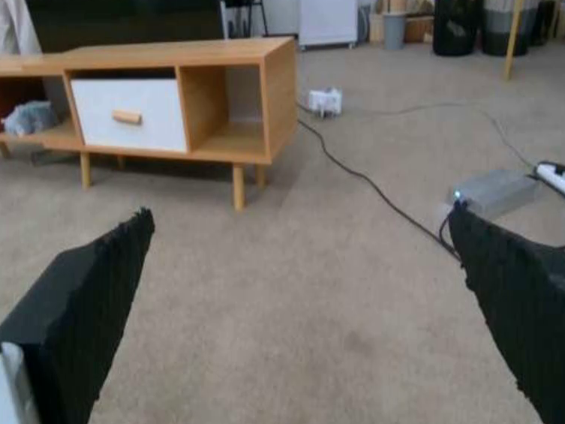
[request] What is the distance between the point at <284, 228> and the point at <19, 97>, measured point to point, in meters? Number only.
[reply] 1.328
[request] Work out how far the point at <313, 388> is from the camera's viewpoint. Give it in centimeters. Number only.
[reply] 70.5
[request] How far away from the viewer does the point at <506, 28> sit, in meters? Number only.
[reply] 2.705
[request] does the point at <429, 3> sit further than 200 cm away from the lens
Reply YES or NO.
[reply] YES.
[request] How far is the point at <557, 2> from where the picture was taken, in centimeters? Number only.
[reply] 306.2
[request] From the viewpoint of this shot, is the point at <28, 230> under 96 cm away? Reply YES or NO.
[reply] NO.
